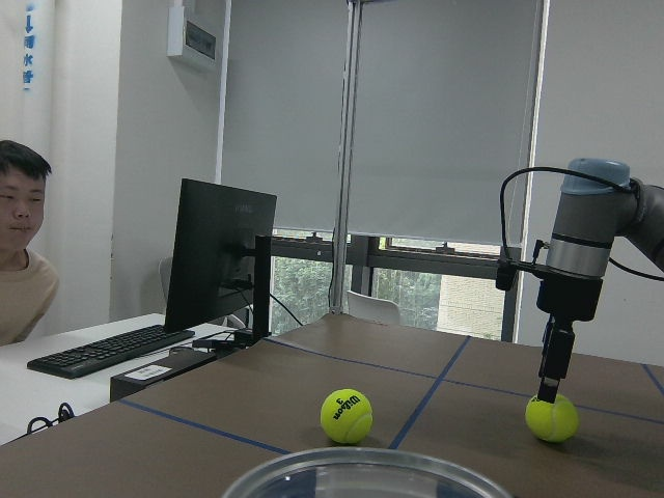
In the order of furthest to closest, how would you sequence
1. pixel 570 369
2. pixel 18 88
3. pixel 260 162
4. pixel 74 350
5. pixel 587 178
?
1. pixel 260 162
2. pixel 18 88
3. pixel 74 350
4. pixel 570 369
5. pixel 587 178

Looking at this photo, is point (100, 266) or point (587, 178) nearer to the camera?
point (587, 178)

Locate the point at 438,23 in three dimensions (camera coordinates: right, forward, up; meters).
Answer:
(0.532, 2.411, 1.142)

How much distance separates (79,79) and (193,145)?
25.04 inches

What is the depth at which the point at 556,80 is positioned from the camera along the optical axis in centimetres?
220.9

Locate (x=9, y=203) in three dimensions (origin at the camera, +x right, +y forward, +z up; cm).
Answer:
(-73.3, 109.2, 10.7)

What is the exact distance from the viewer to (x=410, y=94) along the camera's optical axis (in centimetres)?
247.8

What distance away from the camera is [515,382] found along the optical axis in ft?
3.030

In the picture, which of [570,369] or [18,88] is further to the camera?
[18,88]

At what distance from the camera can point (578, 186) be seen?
0.614 meters

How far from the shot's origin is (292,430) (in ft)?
2.159

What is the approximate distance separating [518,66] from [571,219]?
1960 millimetres

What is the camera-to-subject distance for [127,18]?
215.0 centimetres

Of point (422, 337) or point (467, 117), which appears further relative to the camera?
point (467, 117)

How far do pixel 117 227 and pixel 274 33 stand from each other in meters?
1.404

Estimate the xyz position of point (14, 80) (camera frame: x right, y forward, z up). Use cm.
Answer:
(-142.4, 214.3, 76.4)

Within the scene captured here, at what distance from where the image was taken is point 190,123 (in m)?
2.607

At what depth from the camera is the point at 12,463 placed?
52.3 centimetres

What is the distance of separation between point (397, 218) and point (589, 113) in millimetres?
1001

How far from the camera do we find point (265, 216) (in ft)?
4.488

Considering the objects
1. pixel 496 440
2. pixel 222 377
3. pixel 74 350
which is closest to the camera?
pixel 496 440

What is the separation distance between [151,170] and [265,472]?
2.112 metres

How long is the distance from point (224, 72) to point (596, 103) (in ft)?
6.497
